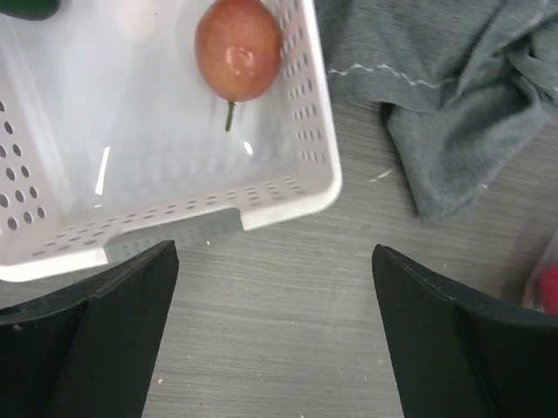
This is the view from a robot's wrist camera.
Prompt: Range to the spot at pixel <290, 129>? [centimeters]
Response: 27.2

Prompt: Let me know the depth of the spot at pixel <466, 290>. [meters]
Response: 0.093

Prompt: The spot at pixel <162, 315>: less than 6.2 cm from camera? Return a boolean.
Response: false

